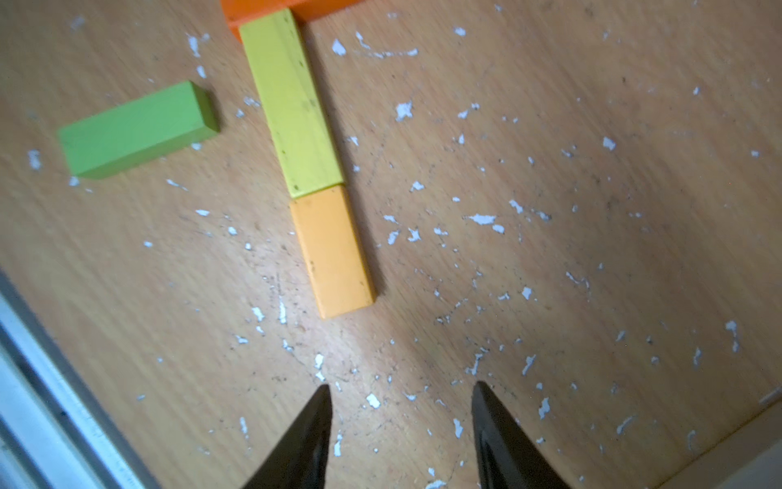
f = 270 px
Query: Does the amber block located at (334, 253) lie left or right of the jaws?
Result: The answer is left.
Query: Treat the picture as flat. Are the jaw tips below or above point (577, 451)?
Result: In the picture, the jaw tips are above point (577, 451).
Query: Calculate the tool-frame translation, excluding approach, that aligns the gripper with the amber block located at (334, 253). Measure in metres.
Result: It's 0.031m to the left and 0.021m up.
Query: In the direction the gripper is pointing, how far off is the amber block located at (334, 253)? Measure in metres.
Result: 0.060m from the fingertips.
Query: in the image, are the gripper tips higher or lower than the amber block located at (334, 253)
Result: In the image, the gripper tips appear lower than the amber block located at (334, 253).
